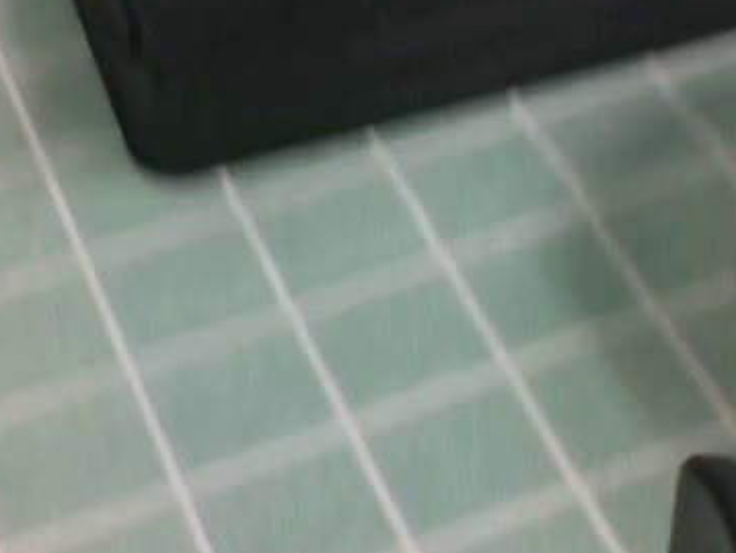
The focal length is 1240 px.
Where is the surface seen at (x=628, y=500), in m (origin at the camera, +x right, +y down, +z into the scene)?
(0.067, 0.058, 0.325)

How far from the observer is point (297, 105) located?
1.227ft

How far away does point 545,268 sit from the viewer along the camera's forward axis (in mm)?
362

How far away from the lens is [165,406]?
1.102 ft

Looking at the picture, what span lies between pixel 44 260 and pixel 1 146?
0.046 meters

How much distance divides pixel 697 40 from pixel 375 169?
0.383ft

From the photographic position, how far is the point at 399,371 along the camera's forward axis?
0.343m

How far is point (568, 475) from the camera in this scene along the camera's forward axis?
328 millimetres

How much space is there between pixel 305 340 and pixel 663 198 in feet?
0.379

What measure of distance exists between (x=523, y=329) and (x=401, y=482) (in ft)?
0.189

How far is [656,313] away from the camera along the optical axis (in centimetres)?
35.5

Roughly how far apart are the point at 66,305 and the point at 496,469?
12.9 cm

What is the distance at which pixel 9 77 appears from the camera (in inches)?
15.60

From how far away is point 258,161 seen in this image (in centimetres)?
38.1

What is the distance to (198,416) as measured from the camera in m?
0.335

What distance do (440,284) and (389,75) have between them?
68 mm

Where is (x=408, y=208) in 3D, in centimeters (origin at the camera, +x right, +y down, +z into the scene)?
(1.2, -2.0, 37.2)

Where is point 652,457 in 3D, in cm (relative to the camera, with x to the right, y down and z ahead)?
(7.4, 4.7, 33.2)
